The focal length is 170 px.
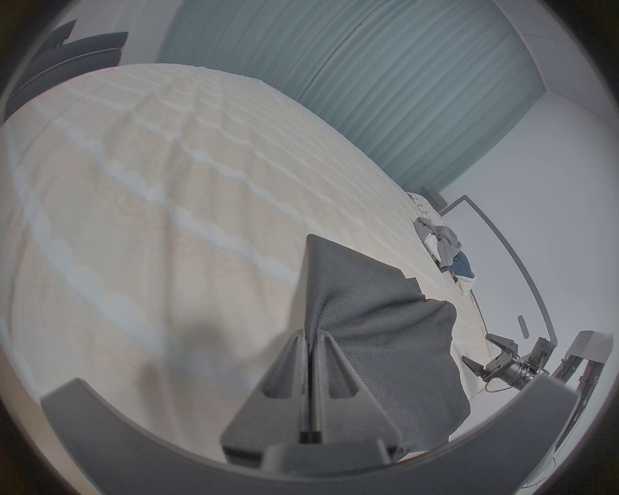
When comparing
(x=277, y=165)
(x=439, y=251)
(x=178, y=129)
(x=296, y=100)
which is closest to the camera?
(x=178, y=129)

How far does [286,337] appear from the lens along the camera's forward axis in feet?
0.323

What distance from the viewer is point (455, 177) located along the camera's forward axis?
4.495 ft

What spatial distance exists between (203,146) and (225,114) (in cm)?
13.1

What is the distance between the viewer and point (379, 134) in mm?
1241

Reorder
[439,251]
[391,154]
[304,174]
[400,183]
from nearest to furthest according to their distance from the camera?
[304,174]
[439,251]
[391,154]
[400,183]

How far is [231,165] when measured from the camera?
15.8 cm

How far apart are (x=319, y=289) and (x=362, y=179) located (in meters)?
0.448

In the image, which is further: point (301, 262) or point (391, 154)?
point (391, 154)

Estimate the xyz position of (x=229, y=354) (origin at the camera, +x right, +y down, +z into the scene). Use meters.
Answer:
(-0.042, 0.057, 0.074)

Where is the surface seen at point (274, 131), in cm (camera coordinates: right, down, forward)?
(-6.8, -22.9, 28.6)

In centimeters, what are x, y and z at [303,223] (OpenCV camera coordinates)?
(-0.5, -2.6, 17.6)

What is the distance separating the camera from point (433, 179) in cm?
145.5

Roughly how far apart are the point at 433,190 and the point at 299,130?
184.3 centimetres

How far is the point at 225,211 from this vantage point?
12.4 cm

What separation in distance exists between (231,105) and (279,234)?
32.1cm

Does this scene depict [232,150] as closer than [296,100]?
Yes

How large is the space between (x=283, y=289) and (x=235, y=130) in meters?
0.239

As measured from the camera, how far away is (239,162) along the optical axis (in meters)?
0.169

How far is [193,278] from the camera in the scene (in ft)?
0.276

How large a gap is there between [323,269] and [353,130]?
5.163 feet

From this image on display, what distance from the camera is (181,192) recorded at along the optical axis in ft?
0.350

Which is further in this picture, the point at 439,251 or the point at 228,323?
the point at 439,251
